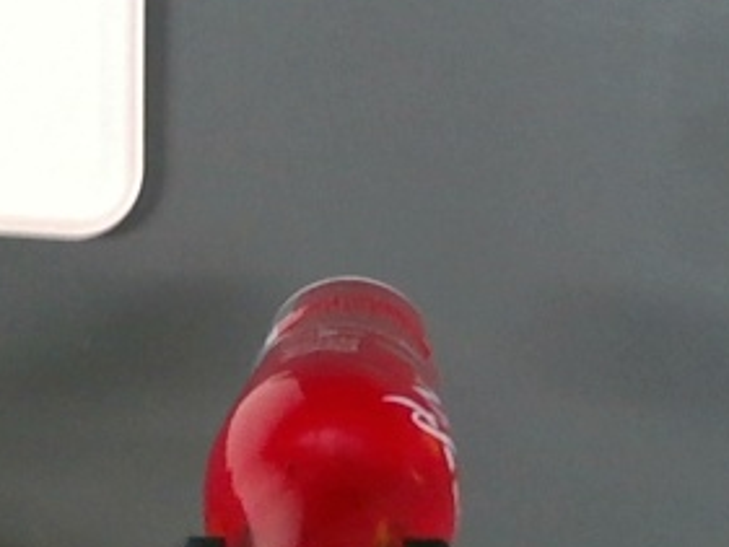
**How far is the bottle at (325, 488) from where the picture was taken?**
168 millimetres

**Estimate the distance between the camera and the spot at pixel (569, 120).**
468 millimetres

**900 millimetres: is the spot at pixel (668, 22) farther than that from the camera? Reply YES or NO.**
NO

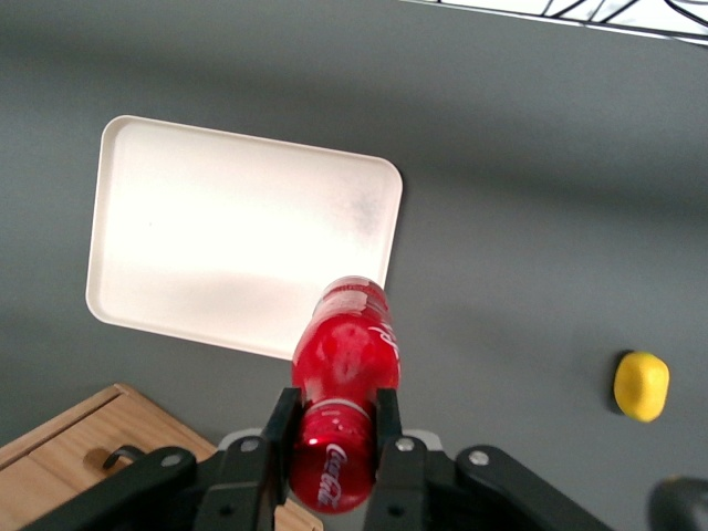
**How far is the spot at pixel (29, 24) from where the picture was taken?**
526 millimetres

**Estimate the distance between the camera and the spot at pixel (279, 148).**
525 millimetres

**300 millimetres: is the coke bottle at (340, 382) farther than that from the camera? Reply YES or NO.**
NO

